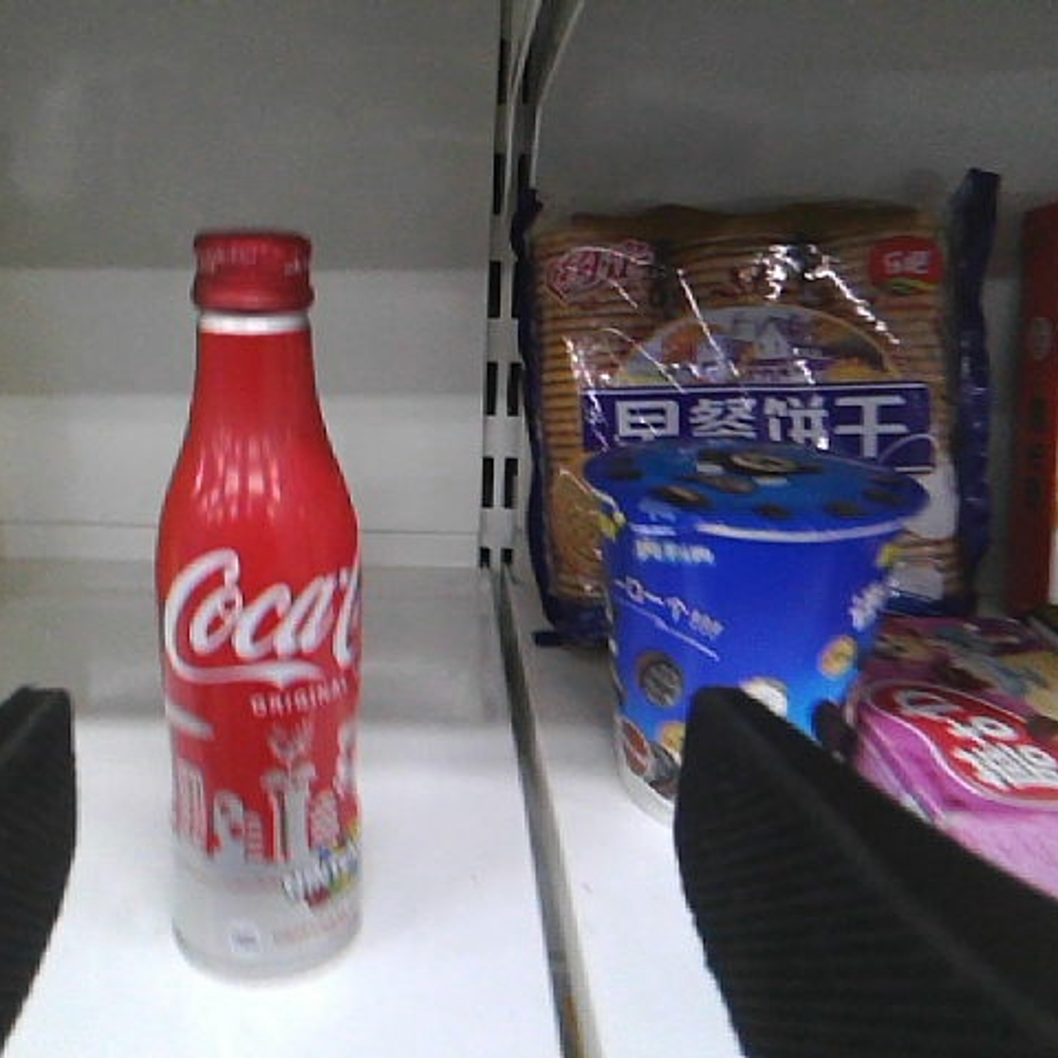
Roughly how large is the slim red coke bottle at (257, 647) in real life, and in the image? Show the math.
Actual span ≈ 18.4 cm
Opposite edges: (257, 232), (257, 975)
Span in pixels = 975 − 232 = 743 px
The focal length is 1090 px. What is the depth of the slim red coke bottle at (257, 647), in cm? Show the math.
Distance = focal length × actual span ÷ span in pixels = 1090 × 18.4 ÷ 743 = 27.0 cm
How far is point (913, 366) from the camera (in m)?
0.445
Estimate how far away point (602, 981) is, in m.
0.280
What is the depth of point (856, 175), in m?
0.495
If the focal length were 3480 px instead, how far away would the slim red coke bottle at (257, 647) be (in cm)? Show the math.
Distance = focal length × actual span ÷ span in pixels = 3480 × 18.4 ÷ 743 = 86.2 cm
